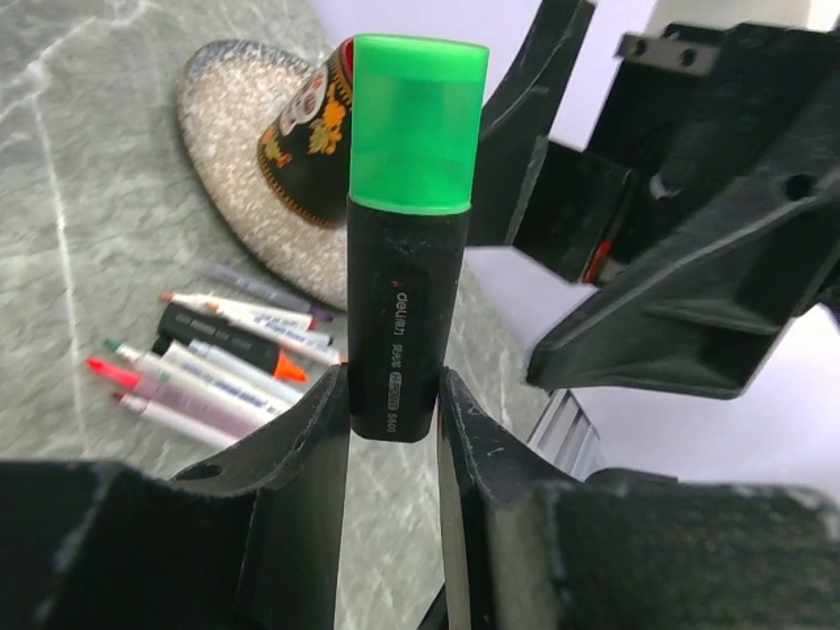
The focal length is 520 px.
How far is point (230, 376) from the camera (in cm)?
30.7
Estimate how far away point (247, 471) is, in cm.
7.5
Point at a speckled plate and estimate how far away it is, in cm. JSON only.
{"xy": [234, 88], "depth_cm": 42.8}
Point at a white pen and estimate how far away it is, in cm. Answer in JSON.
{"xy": [269, 327], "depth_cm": 33.7}
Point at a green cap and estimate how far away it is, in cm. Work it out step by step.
Position in the image: (418, 88)
Opposite edges: (406, 213), (422, 38)
Size in pixels = √((422 - 406)² + (213 - 38)²) = 176 px
Actual size ≈ 3.1 cm
Depth = focal length × actual size / size in pixels = 520 × 3.1 / 176 = 9.2 cm
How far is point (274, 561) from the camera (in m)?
0.065
